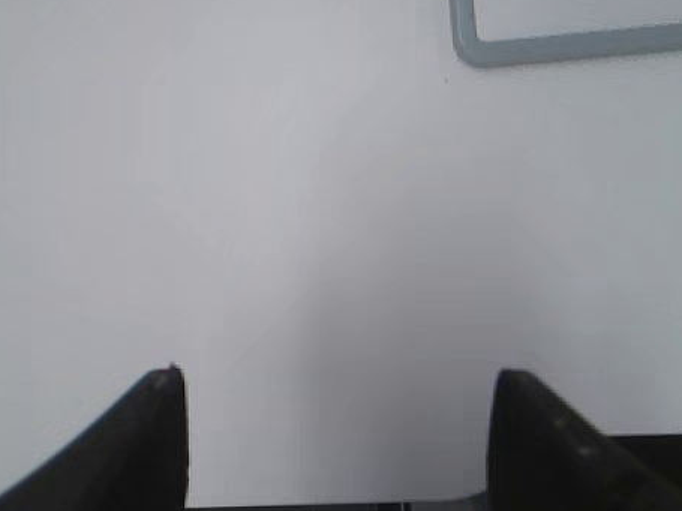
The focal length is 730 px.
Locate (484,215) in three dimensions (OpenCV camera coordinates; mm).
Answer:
(56, -16, 288)

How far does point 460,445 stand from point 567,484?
0.205 meters

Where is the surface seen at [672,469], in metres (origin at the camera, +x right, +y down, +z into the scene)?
(0.126, 0.082, 0.289)

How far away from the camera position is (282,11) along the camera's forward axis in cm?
28.8

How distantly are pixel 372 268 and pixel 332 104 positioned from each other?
67 millimetres

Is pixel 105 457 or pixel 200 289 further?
pixel 200 289

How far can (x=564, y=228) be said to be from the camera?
0.288 meters

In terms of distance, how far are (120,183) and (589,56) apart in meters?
0.190

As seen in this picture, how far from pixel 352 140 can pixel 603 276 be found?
0.110 m

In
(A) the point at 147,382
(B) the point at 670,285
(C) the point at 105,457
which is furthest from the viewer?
(B) the point at 670,285

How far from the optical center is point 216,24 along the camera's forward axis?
28.9cm

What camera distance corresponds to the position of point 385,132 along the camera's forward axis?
11.36 inches

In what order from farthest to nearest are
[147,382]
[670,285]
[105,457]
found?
[670,285] → [147,382] → [105,457]

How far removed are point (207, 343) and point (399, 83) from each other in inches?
5.02

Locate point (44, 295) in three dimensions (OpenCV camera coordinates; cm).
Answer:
(-11.8, 1.6, 29.1)

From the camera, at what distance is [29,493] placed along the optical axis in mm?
81

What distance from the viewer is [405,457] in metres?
0.289

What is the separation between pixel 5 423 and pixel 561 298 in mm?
224

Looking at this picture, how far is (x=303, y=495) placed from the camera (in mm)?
291

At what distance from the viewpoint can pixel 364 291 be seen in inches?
11.39

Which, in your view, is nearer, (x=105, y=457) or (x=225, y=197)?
(x=105, y=457)

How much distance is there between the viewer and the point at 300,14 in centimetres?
28.8
